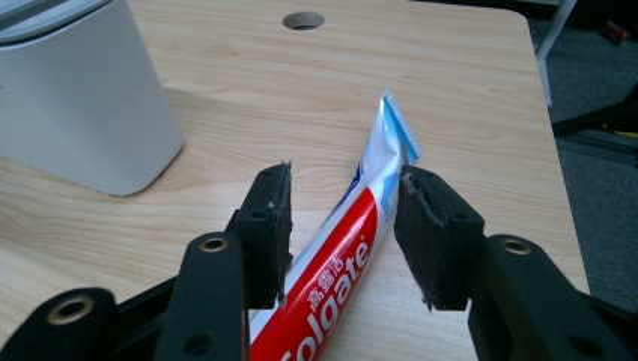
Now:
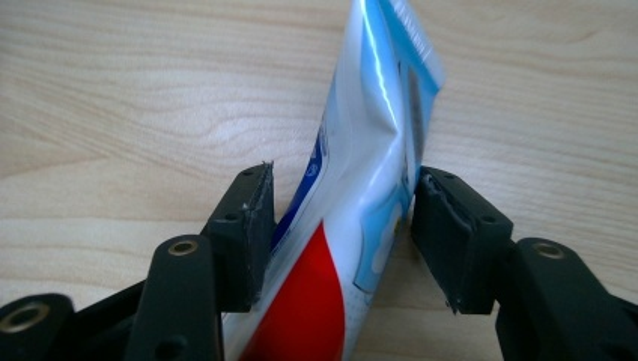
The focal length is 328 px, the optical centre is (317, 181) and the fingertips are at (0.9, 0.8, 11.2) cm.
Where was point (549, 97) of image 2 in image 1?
[477, 163]
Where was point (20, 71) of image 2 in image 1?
[198, 142]
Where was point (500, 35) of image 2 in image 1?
[449, 135]
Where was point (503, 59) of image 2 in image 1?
[451, 145]
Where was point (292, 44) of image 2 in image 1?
[341, 135]
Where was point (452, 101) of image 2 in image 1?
[425, 162]
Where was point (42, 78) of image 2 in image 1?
[210, 145]
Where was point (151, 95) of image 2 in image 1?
[266, 154]
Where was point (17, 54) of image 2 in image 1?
[197, 135]
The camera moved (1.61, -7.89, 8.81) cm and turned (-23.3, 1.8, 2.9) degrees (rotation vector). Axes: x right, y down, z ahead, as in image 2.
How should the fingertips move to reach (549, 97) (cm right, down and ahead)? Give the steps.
In image 1: (477, 163)
Lens distortion: small
With the camera's turn undone = (477, 163) rotated by (23.3, -1.8, -2.9) degrees = (478, 10)
Disparity in y = 10 − 97 = -87 px
Pixels from centre = 10 − 181 = -171 px
Depth = (focal length × move down − pixels from centre × move ahead) ÷ disparity = (328 × (-7.89) − (-171) × 8.81) ÷ (-87) = (-2587.92 − (-1506.51)) ÷ (-87) = -1081.41 ÷ (-87) = 12.4 cm
Right of the camera = (x − centre x) × depth ÷ focal length = (549 − 317) × 12.4 ÷ 328 = 8.8 cm
Down from the camera = (y − centre y) × depth ÷ focal length = (97 − 181) × 12.4 ÷ 328 = -3.2 cm
Offset = (right, down, depth) − fingertips = (8.8, -3.2, 12.4) − (0.9, 0.8, 11.2) = (7.9, -4.0, 1.2) cm
Would closing now pinch that exact spot? no
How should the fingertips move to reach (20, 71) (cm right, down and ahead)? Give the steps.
In image 1: (198, 142)
Lens distortion: small
With the camera's turn undone = (198, 142) rotated by (23.3, -1.8, -2.9) degrees = (162, -3)
Disparity in x = 162 − 20 = 142 px
Pixels from centre = 162 − 317 = -155 px
Depth = (focal length × move right − pixels from centre × move ahead) ÷ disparity = (328 × 1.61 − (-155) × 8.81) ÷ 142 = (528.08 − (-1365.55)) ÷ 142 = 1893.63 ÷ 142 = 13.3 cm
Right of the camera ≈ -12.2 cm
Down from the camera ≈ -4.5 cm
Offset = (right, down, depth) − fingertips = (-12.2, -4.5, 13.3) − (0.9, 0.8, 11.2) = (-13.1, -5.3, 2.1) cm
Would closing now pinch that exact spot? no
